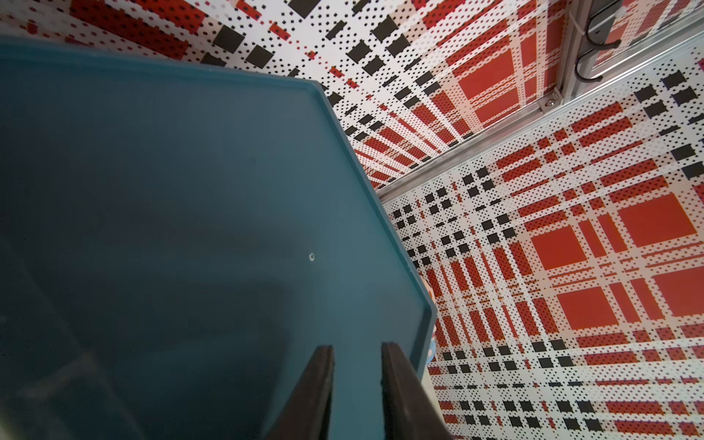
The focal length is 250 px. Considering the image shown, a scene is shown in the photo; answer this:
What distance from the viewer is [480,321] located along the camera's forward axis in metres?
0.578

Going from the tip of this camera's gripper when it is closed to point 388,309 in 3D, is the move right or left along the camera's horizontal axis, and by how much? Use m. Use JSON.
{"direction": "right", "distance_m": 0.022}

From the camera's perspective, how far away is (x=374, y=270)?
0.159m

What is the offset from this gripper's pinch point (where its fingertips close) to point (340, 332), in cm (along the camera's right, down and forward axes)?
(-0.7, 0.4, 3.0)

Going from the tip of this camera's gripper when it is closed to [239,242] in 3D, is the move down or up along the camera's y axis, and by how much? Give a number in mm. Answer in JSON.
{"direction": "up", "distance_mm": 40}

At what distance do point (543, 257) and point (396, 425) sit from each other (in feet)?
1.918

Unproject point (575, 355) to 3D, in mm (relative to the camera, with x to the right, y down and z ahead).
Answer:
(435, 254, 480)

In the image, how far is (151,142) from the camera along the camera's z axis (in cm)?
8.9

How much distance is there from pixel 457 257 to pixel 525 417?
34.0 centimetres

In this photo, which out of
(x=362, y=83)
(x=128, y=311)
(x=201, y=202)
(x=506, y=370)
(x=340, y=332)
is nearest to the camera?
(x=128, y=311)

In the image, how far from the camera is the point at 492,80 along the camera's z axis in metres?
0.384

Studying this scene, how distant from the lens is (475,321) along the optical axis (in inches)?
23.00

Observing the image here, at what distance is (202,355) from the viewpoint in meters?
0.084

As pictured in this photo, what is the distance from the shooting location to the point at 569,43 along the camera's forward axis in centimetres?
32.8

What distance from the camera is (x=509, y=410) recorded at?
54.6 centimetres

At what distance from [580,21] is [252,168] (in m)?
0.391

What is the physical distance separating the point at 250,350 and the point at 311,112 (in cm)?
13.8

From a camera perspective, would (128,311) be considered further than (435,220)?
No

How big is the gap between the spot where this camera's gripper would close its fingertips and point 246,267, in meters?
0.056

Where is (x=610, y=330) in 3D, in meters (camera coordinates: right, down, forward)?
(0.473, 0.195, 0.452)

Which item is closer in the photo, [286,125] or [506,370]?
[286,125]

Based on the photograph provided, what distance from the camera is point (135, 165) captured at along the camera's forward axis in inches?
3.30

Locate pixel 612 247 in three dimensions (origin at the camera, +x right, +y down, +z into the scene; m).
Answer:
(0.475, 0.052, 0.450)

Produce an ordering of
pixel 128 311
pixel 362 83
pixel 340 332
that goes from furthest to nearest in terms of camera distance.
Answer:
pixel 362 83 → pixel 340 332 → pixel 128 311

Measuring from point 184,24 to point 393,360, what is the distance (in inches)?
10.37

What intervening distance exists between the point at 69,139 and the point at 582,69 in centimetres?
53.8

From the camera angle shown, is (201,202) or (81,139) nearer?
(81,139)
